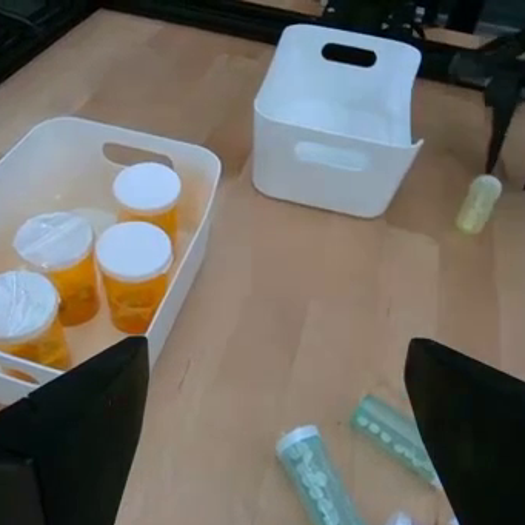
<question>In the picture, if the bottle at (484, 187) slid a little to the left, would the sideways gap between the bottle at (484, 187) and the white cap at (136, 244) widen?</question>
<answer>no</answer>
<question>In a list sorted by increasing x-coordinate, would an object exactly at the image centre come after or before the white cap at (136, 244)?</question>
<answer>after</answer>
